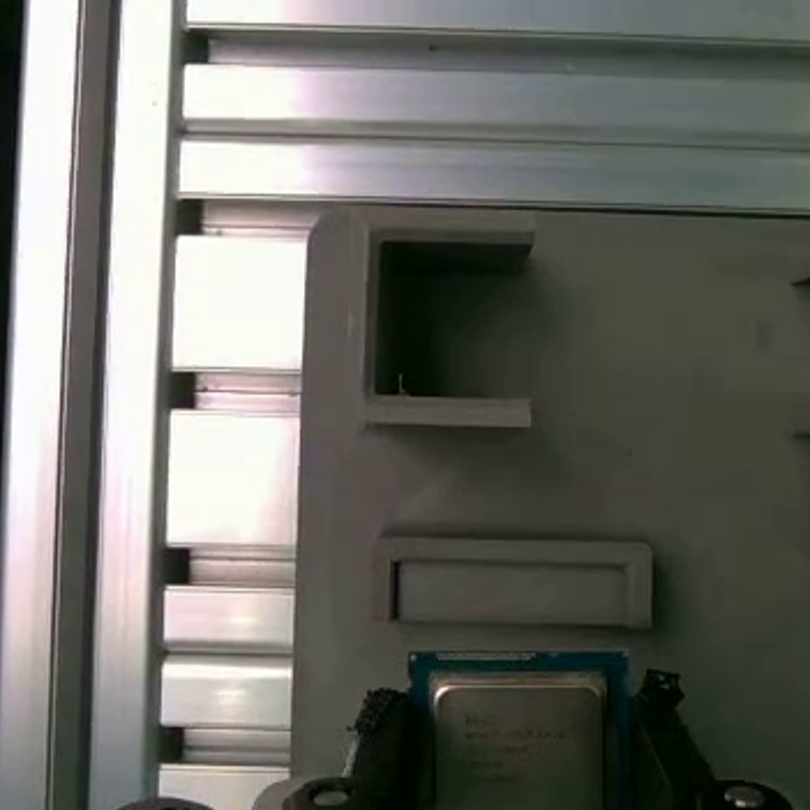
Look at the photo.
**Is the shallow oblong pocket thinner than 0.3 inches across?
Options: No | Yes**
No

**Toward the shallow oblong pocket, does the cpu need to move up or down in the image?
Options: up | down**
up

